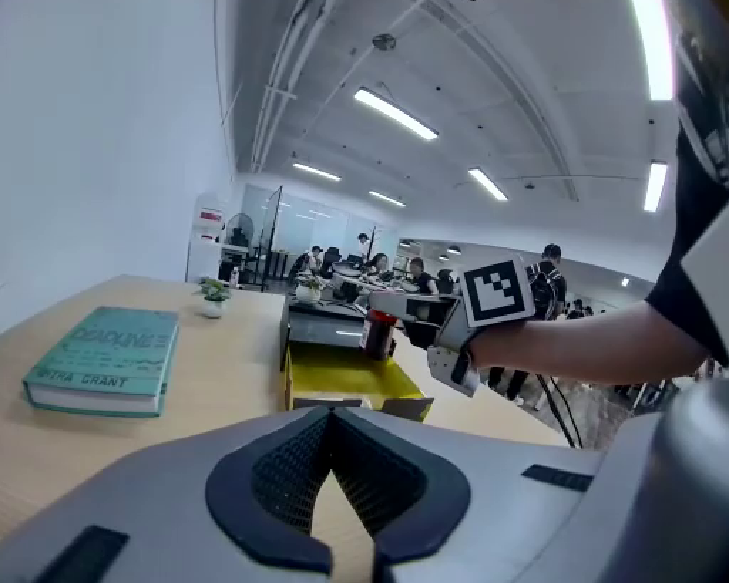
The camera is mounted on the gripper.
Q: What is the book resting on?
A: The book is on a light wooden table.
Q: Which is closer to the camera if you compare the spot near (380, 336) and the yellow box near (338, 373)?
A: spot near (380, 336)
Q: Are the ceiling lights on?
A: Yes, the ceiling lights are glowing.
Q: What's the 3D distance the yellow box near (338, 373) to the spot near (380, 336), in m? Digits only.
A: 0.136
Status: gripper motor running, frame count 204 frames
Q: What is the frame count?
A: 204 frames
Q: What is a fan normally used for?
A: A fan is used to move air and keep people cool.
